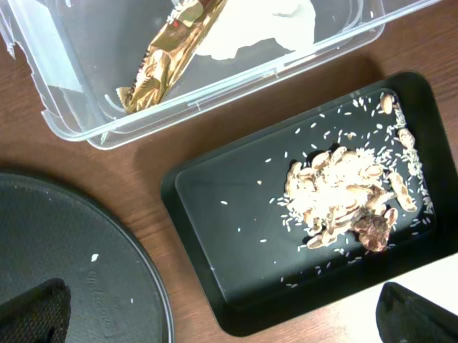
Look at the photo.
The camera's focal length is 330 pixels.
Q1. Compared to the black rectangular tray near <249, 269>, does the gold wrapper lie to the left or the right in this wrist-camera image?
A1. left

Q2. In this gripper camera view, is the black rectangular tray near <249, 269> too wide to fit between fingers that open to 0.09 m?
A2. yes

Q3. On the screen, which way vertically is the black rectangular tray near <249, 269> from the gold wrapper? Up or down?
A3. down

